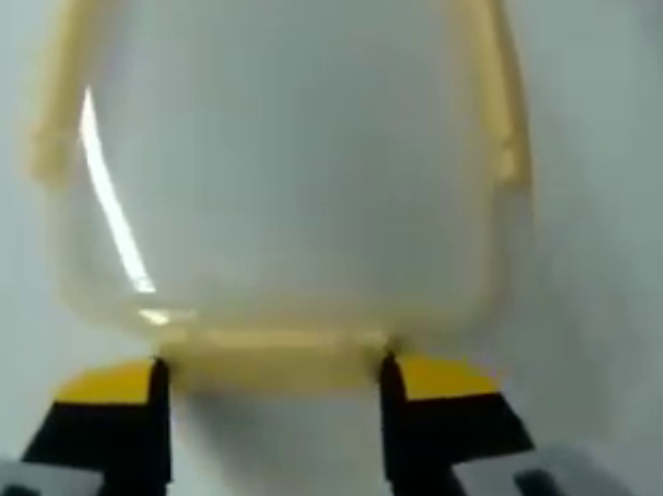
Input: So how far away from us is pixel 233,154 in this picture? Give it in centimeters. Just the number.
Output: 13.2
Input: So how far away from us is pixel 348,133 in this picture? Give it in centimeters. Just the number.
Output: 13.6
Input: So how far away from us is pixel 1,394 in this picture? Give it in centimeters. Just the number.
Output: 12.0
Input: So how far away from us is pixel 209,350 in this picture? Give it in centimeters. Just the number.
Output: 12.9
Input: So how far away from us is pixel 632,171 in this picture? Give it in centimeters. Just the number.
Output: 15.0
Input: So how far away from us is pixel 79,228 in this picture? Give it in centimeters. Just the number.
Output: 12.6
